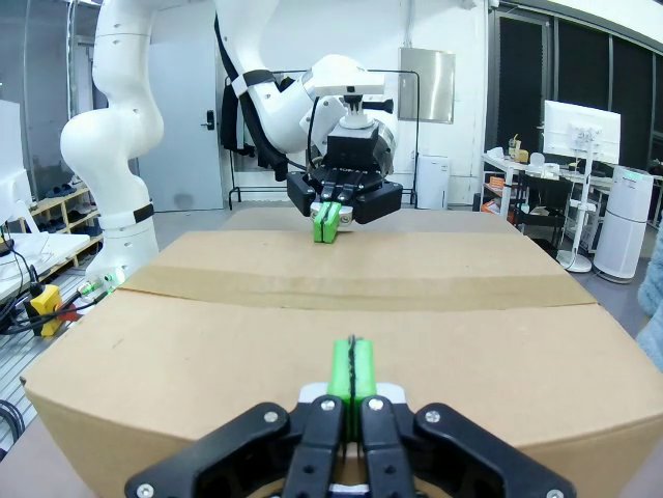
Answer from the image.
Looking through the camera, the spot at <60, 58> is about 2.5 m away.
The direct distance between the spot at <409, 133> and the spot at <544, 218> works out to 1.5 m.
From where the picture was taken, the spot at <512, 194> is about 2.5 m away.
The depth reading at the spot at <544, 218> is 2.3 m.
